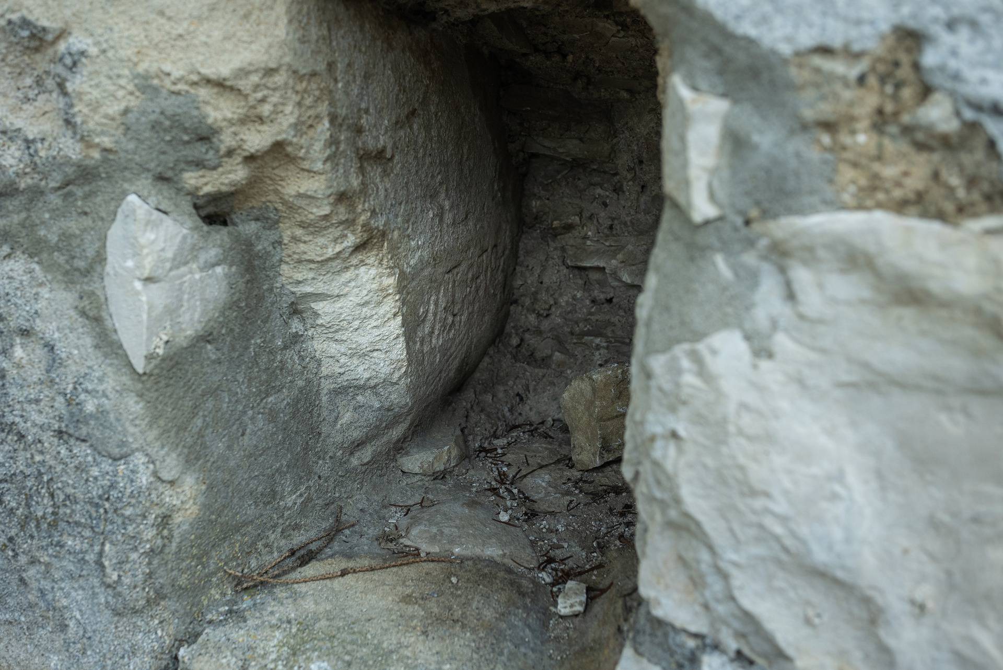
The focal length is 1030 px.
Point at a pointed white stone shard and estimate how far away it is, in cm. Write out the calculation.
Location: (159, 282)
Opposite edges: (135, 194), (164, 350)
Size in the image = sqrt((164 - 135)^2 + (350 - 194)^2) = 159 px
Actual size: about 6.1 cm
Distance from the camera = focal length * actual size / size in the image = 1030 * 6.1 / 159 = 39.5 cm
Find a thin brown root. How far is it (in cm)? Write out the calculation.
Location: (342, 570)
Opposite edges: (228, 574), (458, 559)
Size in the image = sqrt((458 - 228)^2 + (574 - 559)^2) = 230 px
Actual size: about 10.3 cm
Distance from the camera = focal length * actual size / size in the image = 1030 * 10.3 / 230 = 46.1 cm
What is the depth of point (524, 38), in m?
0.520
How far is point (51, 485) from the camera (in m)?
0.414
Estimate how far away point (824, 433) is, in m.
0.319
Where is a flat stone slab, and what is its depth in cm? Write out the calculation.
Location: (467, 533)
Opposite edges: (407, 520), (532, 547)
Size in the image = sqrt((532 - 407)^2 + (547 - 520)^2) = 128 px
Actual size: about 6.2 cm
Distance from the camera = focal length * actual size / size in the image = 1030 * 6.2 / 128 = 49.9 cm
